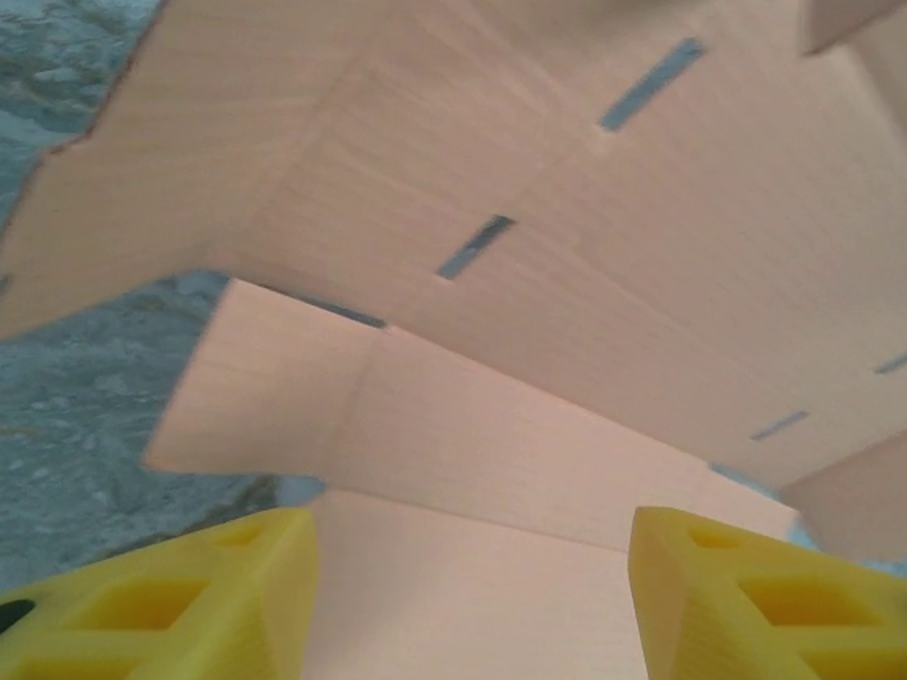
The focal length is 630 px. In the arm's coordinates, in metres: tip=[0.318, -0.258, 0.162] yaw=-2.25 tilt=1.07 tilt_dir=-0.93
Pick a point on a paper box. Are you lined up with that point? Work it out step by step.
Paper box: pixel (584, 242)
Going straight down, the gripper lands at: (359, 598)
Error right in the picture ≈ 0.024 m
Error up in the picture ≈ 0.062 m
Picture right, in the arm's axes = (cos(yaw), sin(yaw)) = (cos(-2.25), sin(-2.25)) = (-0.628, -0.778)
Picture up, in the arm's axes = (-sin(yaw), cos(yaw)) = (0.778, -0.628)
Move = error right × picture right + error up × picture up = 0.024 × (-0.628, -0.778) + 0.062 × (0.778, -0.628) = (0.033, -0.058) m
Goal = tip + move = (0.318, -0.258) + (0.033, -0.058) = (0.351, -0.316) m
Length of the move = √(0.033² + (-0.058)²) = 0.067 m
Lined up (within 0.02 m)? 0.067 ≥ 0.02, so no
